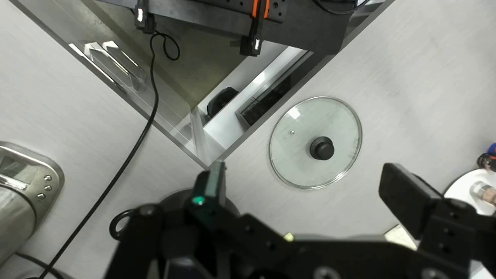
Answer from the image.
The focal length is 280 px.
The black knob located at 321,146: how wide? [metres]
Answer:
0.059m
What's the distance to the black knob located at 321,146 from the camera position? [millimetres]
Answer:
695mm
